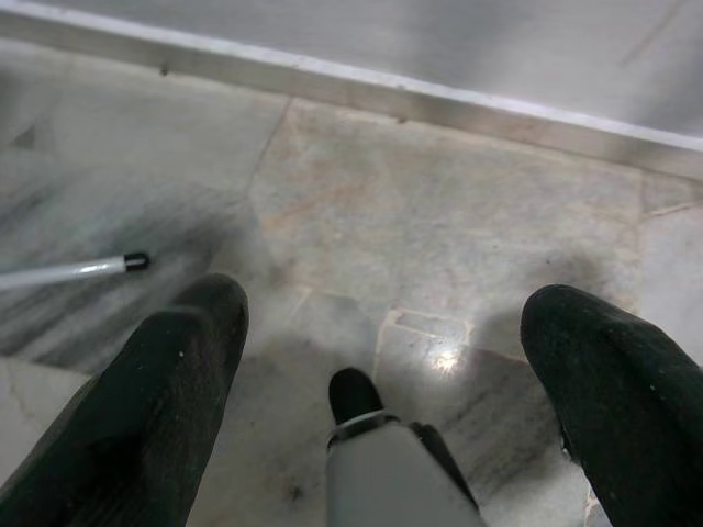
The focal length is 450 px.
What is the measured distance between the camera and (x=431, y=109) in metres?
0.67

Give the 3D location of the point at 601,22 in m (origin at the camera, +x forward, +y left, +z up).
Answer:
(0.447, -0.249, 0.241)

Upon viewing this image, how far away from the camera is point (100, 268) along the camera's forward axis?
0.65 m

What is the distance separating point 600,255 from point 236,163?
1.911 feet

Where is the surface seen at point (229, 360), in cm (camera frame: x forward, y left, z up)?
(8.9, 2.5, -2.0)

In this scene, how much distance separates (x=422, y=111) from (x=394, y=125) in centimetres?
5.3

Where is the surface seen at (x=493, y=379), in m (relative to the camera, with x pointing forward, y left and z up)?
(0.651, -0.204, -0.171)

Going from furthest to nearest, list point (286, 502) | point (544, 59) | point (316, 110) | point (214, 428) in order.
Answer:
point (316, 110), point (286, 502), point (544, 59), point (214, 428)

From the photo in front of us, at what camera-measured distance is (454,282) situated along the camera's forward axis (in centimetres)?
67.4

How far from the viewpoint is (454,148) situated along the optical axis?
27.78 inches

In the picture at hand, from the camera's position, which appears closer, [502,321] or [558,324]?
[558,324]

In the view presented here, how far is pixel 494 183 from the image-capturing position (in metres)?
0.70

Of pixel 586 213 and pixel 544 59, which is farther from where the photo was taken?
pixel 586 213

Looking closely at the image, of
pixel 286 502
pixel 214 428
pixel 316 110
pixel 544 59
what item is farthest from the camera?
pixel 316 110

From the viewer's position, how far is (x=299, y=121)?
720 millimetres

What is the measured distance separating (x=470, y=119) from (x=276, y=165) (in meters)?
0.31

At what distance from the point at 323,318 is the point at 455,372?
0.685 feet

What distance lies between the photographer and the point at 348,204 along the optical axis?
27.43 inches

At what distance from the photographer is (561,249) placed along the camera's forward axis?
2.231 feet

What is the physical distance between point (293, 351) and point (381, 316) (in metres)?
0.14

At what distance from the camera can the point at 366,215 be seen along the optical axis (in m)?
0.69

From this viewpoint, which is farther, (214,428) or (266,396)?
(266,396)

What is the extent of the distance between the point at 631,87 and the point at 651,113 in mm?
69
